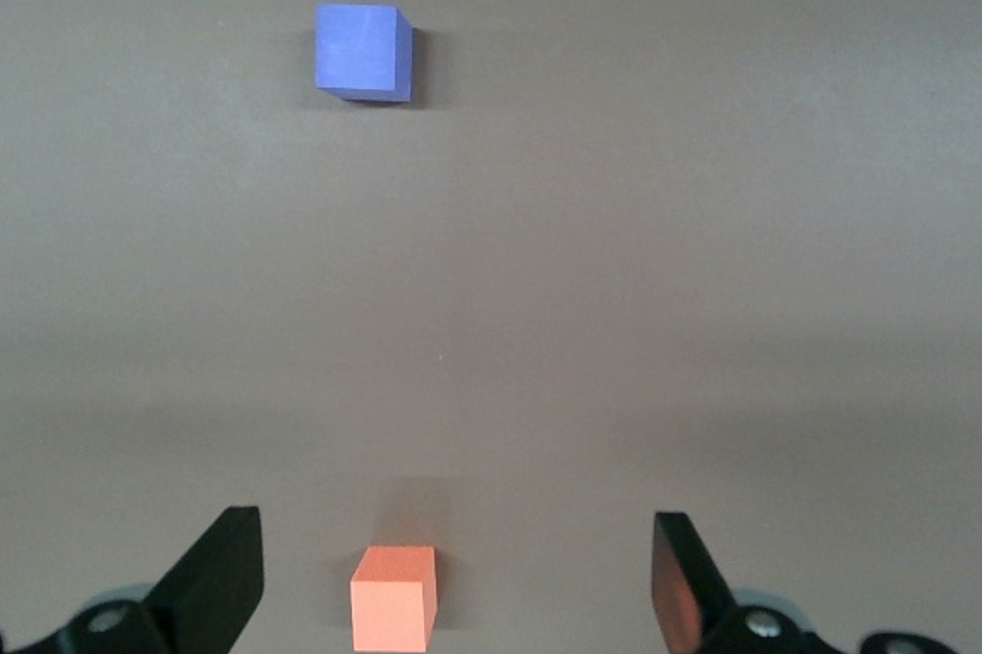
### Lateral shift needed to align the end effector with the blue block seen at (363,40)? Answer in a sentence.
The horizontal offset in the image from the tool tip to the blue block seen at (363,40) is 3.6 inches left.

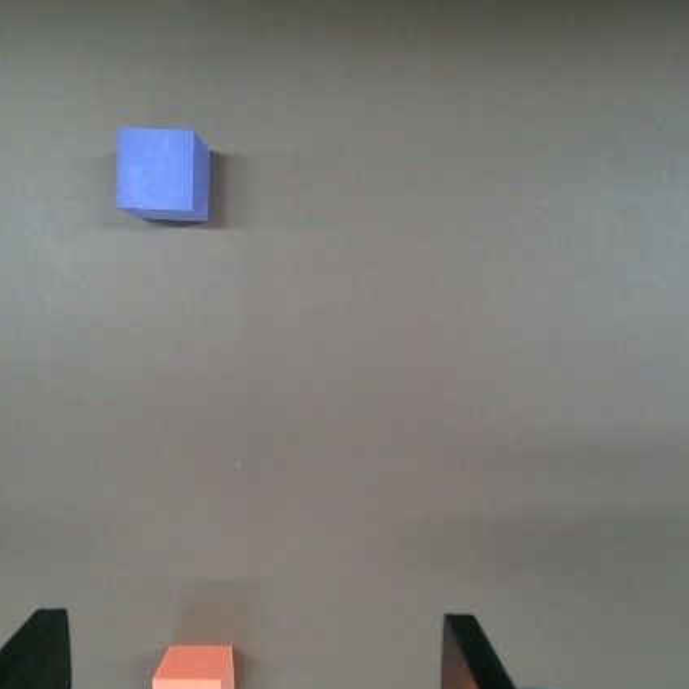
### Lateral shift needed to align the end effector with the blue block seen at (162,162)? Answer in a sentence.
The horizontal offset in the image from the tool tip to the blue block seen at (162,162) is 3.7 inches left.

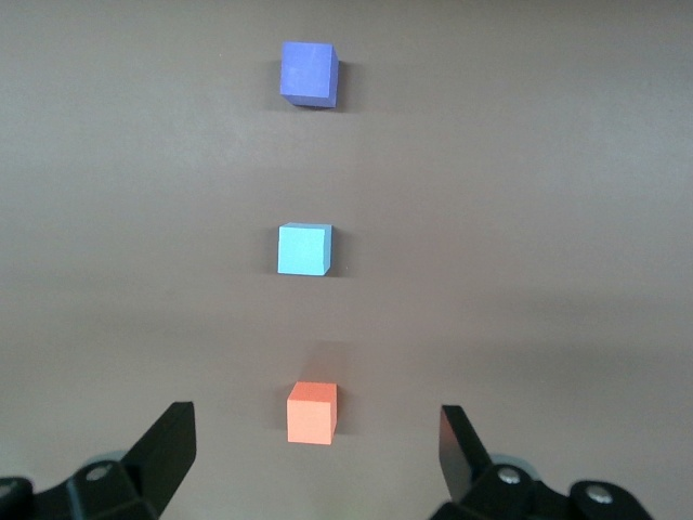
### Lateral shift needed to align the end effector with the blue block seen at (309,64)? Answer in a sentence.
The horizontal offset in the image from the tool tip to the blue block seen at (309,64) is 1.3 inches left.

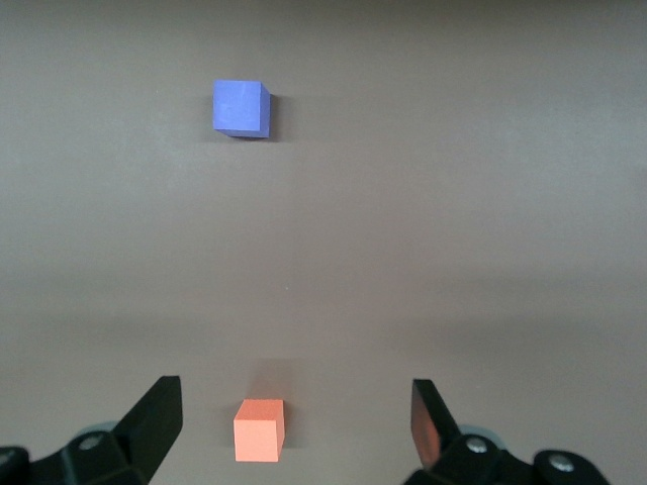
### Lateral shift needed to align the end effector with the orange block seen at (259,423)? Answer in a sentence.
The horizontal offset in the image from the tool tip to the orange block seen at (259,423) is 3.1 inches left.

